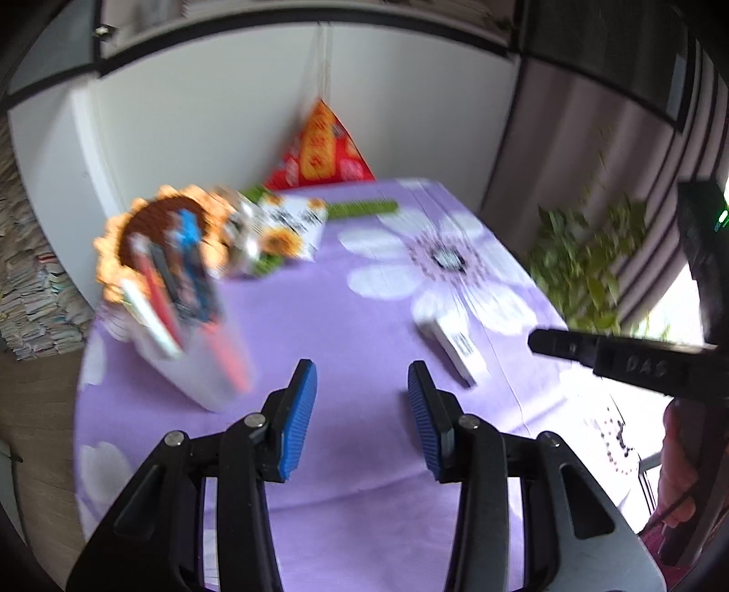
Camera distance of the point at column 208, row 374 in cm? Around 16.3 centimetres
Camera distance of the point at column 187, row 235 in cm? Around 15.2 centimetres
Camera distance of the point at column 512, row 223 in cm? Around 82.4 centimetres
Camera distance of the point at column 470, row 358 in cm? Around 23.7 centimetres
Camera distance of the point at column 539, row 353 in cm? Around 15.2 centimetres
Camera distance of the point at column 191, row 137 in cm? Around 43.5 centimetres
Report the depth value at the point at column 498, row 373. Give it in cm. Around 24.5 centimetres
